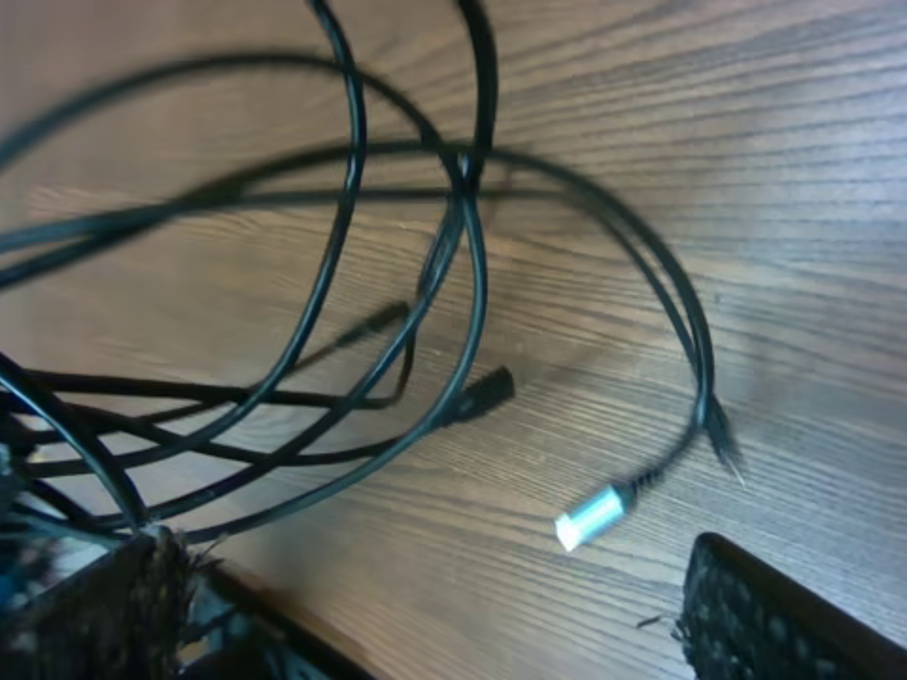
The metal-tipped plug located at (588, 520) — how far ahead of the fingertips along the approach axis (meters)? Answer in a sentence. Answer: Depth-wise, along the approach, the metal-tipped plug located at (588, 520) lies in front of the fingers by 0.210 m.
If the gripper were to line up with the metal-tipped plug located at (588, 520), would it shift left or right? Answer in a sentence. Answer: Relative to my fingers, the metal-tipped plug located at (588, 520) is on my right.
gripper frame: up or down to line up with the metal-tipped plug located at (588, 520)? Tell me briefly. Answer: It's down.
